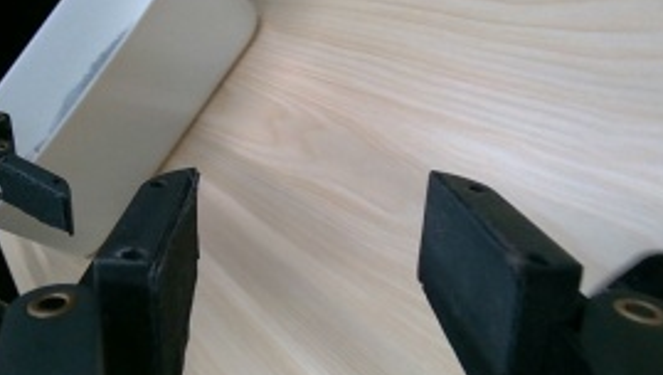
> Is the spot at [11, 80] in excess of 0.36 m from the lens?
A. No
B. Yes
B
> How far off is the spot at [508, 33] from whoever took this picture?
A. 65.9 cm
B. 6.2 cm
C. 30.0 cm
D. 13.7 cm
C
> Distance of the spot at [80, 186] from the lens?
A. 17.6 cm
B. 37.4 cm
B
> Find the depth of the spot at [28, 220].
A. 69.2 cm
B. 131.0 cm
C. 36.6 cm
C
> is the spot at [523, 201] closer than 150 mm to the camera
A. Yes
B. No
B
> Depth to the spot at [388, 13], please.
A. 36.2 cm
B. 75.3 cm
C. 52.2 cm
A
